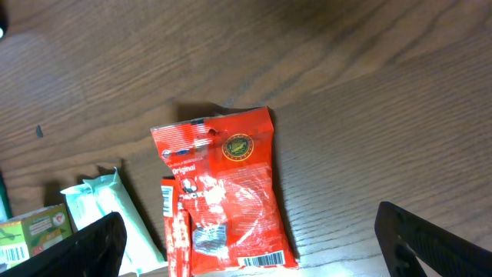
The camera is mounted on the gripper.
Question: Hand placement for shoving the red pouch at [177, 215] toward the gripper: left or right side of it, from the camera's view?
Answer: left

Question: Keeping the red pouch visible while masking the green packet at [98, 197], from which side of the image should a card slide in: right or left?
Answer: left

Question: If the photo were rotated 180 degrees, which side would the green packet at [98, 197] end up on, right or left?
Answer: right

